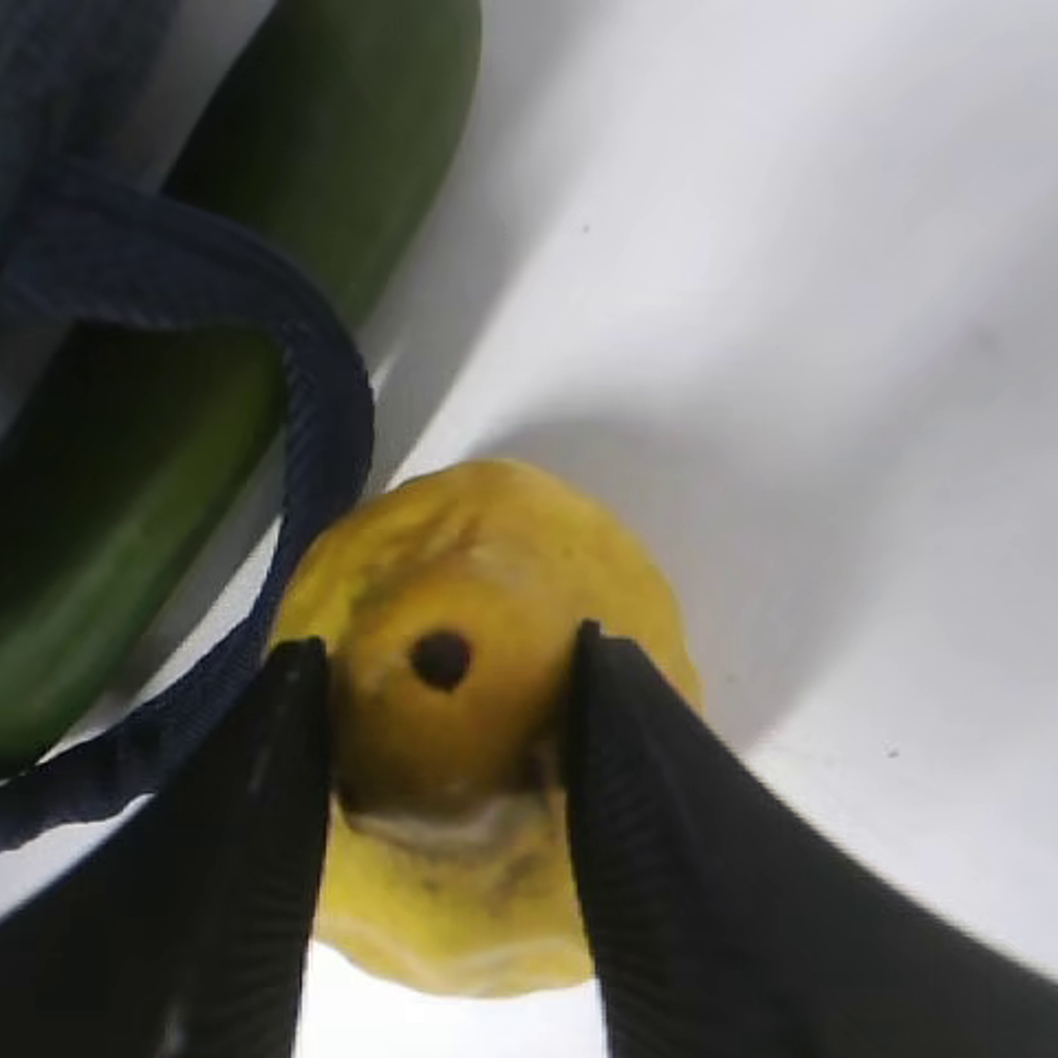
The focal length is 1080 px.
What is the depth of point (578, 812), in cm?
11.3
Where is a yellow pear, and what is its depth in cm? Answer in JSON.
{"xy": [450, 594], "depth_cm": 12.1}
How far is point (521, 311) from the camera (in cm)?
20.4
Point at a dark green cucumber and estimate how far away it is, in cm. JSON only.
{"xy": [322, 142], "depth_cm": 17.0}
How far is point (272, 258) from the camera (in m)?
0.146
